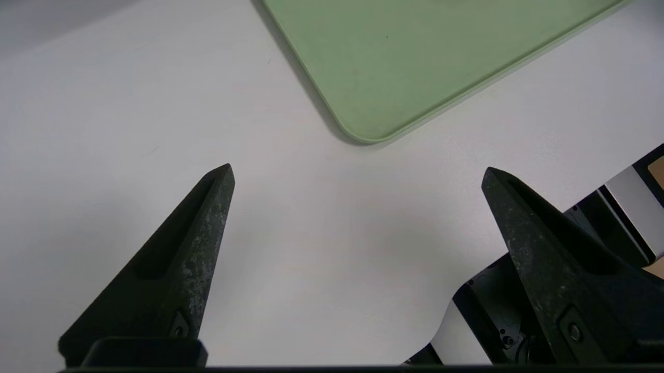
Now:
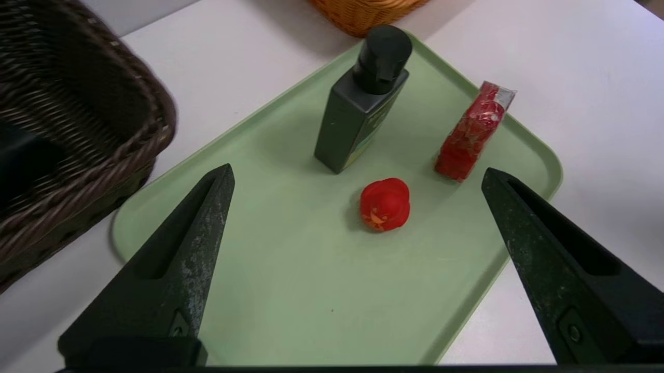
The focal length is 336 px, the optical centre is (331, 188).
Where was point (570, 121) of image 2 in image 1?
out of view
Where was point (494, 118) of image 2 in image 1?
out of view
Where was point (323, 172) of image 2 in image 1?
out of view
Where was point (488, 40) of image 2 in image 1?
out of view
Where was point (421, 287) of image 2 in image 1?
[467, 45]
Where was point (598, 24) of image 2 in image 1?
out of view
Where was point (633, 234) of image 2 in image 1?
out of view
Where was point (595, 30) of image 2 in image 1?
out of view
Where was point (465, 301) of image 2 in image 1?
[503, 69]
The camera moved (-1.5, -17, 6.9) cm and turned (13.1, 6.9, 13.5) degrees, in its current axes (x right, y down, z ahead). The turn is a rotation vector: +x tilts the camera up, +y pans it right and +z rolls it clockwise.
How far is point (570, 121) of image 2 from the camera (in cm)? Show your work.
In image 1: out of view, so can't triangulate
Depth ~ 40.6 cm
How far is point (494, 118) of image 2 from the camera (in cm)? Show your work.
In image 1: out of view, so can't triangulate
Depth ~ 26.2 cm
